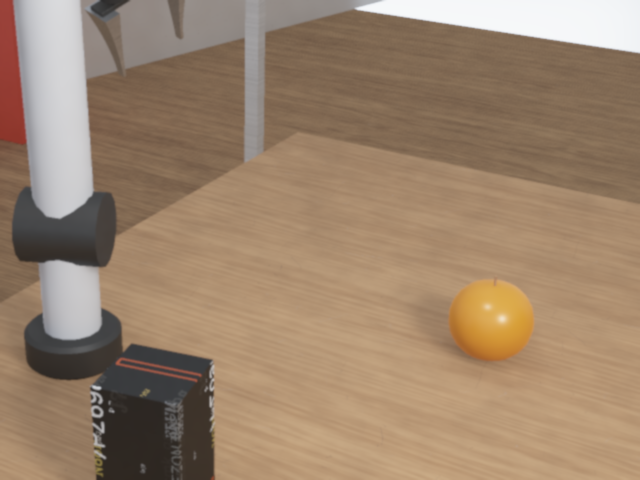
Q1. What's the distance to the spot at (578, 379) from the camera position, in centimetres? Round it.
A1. 104

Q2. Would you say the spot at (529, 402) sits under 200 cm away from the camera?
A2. yes

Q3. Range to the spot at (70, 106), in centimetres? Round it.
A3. 91

